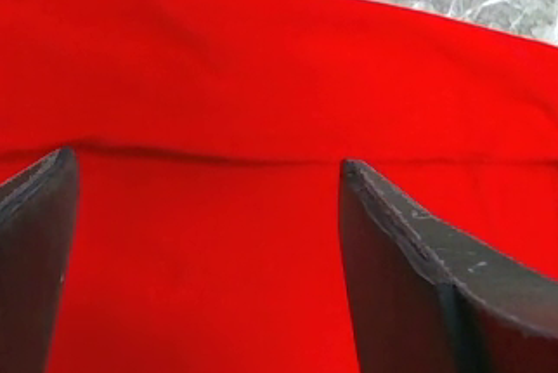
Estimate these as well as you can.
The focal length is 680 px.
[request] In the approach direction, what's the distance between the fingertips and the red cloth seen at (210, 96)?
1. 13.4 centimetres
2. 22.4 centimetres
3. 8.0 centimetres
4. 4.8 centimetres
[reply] 1.
